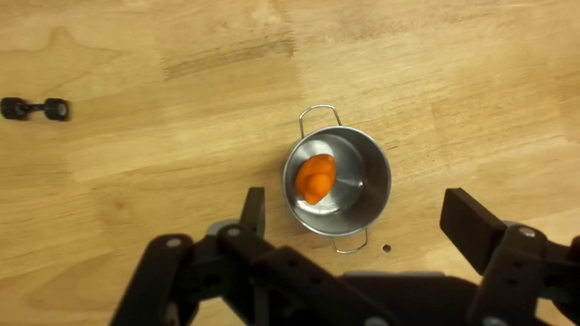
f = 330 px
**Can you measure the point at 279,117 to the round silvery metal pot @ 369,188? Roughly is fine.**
Approx. 0.12m.

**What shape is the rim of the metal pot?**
The rim of the pot is round.

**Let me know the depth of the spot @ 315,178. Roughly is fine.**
Approx. 0.30m.

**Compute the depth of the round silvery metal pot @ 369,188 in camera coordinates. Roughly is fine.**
Approx. 0.33m.

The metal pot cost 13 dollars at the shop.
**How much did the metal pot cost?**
13 dollars

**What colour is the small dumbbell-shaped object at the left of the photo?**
It is black.

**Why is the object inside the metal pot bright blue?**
The object inside the pot is actually orange, not blue.

